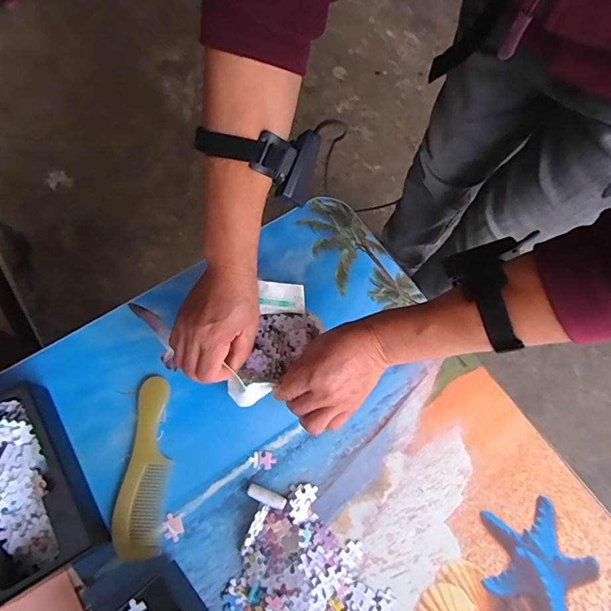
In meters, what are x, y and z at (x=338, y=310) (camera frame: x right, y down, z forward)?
(0.042, 0.006, 0.543)

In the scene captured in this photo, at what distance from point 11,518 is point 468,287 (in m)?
0.489

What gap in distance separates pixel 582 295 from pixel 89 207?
3.833 feet

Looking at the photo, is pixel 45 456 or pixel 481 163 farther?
pixel 481 163

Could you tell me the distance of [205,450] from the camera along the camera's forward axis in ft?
1.552

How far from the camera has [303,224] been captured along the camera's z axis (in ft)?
1.939

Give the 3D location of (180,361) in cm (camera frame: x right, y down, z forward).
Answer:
(-12.6, 5.7, 42.8)

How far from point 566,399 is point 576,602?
0.682m

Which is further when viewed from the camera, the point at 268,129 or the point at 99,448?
the point at 99,448

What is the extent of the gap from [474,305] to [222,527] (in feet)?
1.108

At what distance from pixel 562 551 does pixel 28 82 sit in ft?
5.369

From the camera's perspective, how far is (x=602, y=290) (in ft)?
0.958

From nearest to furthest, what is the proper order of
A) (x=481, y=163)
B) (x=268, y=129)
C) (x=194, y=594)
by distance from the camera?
(x=268, y=129), (x=194, y=594), (x=481, y=163)

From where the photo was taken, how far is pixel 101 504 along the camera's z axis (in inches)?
17.29

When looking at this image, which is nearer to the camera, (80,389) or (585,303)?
(585,303)

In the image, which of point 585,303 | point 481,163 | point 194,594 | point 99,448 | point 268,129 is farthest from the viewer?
point 481,163

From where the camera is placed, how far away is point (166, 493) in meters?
0.452

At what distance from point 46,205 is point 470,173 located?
1061 millimetres

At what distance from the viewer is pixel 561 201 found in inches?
20.47

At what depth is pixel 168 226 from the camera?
1.117 m

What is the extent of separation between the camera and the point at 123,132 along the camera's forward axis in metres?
1.216

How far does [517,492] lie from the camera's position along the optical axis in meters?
0.469

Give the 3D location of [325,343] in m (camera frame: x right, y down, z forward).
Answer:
(0.020, 0.038, 0.425)
